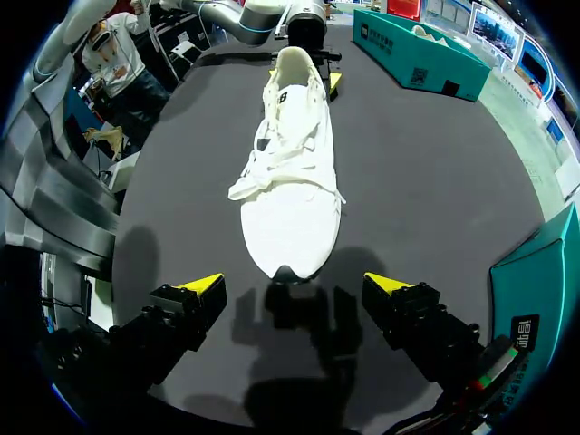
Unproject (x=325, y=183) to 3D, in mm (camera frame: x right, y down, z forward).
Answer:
(29, -23, 175)

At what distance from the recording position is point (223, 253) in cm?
21.7

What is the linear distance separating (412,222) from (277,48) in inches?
25.20

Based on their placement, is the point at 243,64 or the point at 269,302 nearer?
the point at 269,302

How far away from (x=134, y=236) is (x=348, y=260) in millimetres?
331

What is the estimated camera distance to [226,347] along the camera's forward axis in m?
0.168

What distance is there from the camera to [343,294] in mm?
183

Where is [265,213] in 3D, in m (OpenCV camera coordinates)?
(-0.026, 0.005, 0.176)

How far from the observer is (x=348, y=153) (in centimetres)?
25.6

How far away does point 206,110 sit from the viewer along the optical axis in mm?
348

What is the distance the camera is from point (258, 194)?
18.1 centimetres

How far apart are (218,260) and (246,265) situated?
1.47 inches

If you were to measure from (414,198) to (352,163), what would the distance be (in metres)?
0.097

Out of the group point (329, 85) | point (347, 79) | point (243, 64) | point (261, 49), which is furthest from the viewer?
point (261, 49)

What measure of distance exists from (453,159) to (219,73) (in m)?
0.610

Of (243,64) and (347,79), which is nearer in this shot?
(347,79)

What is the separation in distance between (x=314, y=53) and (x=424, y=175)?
0.977ft

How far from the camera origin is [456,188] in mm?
213

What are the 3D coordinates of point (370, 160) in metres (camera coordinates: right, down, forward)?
(0.106, -0.066, 0.247)

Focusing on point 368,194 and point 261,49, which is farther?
point 261,49

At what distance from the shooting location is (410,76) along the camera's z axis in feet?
0.946

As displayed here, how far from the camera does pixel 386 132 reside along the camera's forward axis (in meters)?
0.266

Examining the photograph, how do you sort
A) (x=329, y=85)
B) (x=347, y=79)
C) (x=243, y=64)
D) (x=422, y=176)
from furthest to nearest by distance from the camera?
(x=243, y=64) > (x=347, y=79) > (x=329, y=85) > (x=422, y=176)
